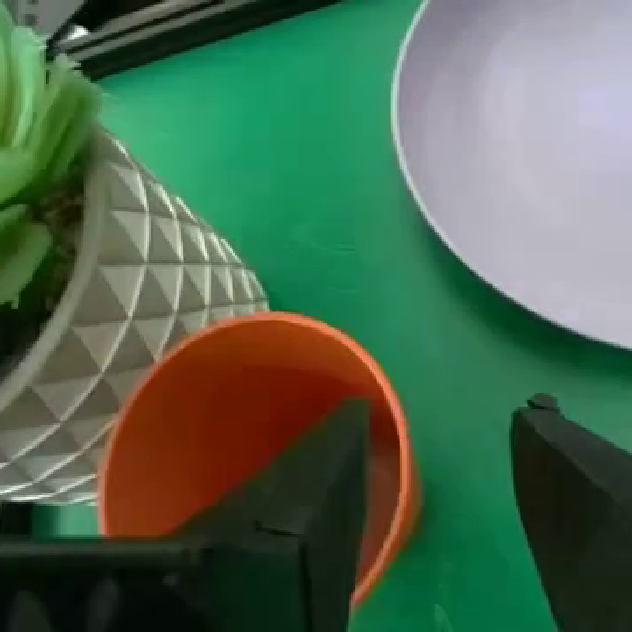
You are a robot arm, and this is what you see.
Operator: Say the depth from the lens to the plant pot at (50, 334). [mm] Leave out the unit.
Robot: 141
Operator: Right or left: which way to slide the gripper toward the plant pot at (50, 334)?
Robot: left
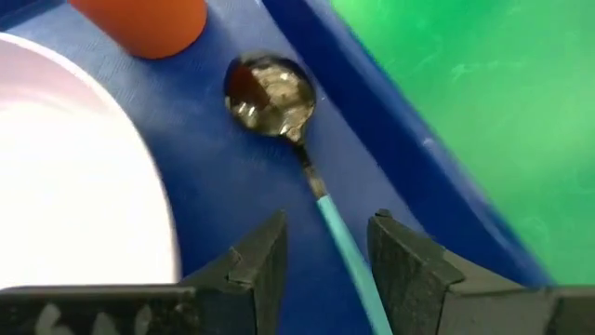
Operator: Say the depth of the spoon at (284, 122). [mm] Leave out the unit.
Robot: 144
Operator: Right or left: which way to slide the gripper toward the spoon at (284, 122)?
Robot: left
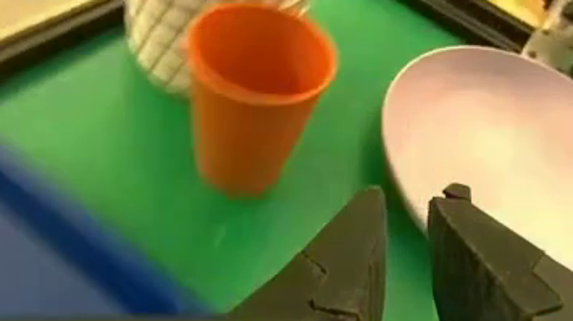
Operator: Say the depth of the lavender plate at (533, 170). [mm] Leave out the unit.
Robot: 438
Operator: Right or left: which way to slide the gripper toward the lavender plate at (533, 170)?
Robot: right
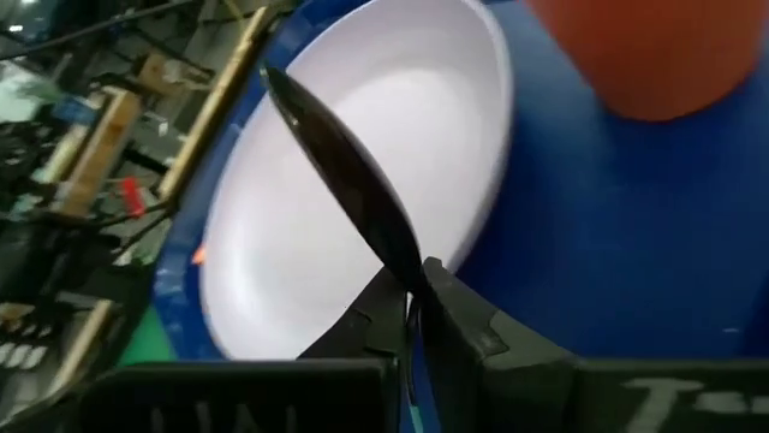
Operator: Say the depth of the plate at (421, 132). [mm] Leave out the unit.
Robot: 251
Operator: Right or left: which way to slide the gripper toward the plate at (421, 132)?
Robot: right
